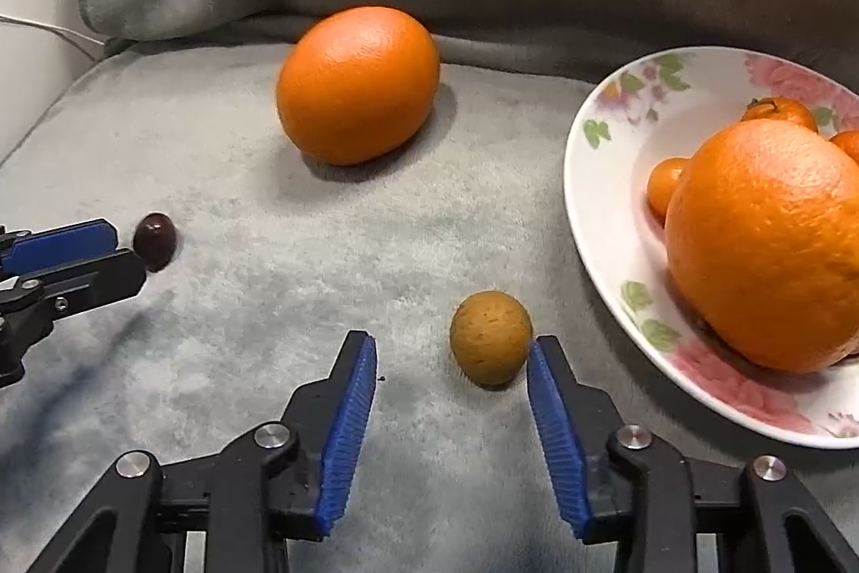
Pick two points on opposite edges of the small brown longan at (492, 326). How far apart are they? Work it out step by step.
Real size ≈ 2.8 cm
Edge pixels: (476, 385), (502, 291)
Size in the image = √((502 - 476)² + (385 - 291)²) = 98 px
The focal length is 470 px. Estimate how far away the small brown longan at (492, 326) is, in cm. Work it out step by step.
Depth = focal length · real size / size in the image = 470 · 2.8 / 98 = 13.4 cm
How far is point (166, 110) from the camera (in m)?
0.26
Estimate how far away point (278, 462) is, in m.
0.07
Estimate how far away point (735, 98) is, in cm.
17.9
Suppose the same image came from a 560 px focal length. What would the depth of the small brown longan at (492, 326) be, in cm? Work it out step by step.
Depth = focal length · real size / size in the image = 560 · 2.8 / 98 = 16.0 cm
